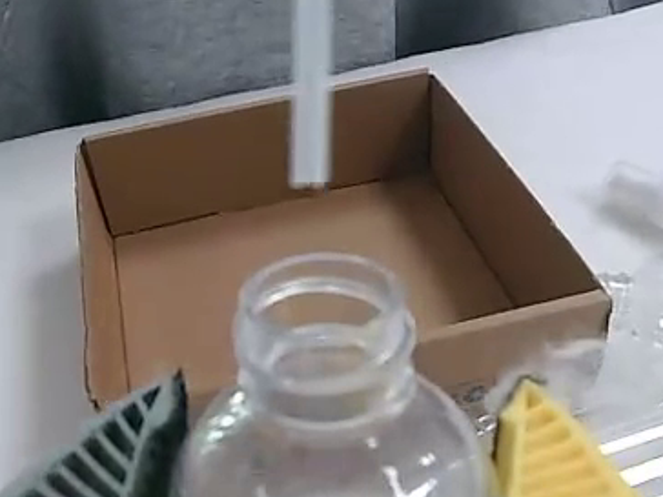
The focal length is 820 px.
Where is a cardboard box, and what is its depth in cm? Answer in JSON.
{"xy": [188, 204], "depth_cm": 41.0}
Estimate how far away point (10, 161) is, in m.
0.506
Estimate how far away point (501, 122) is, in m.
0.461
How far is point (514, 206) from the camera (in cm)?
33.0
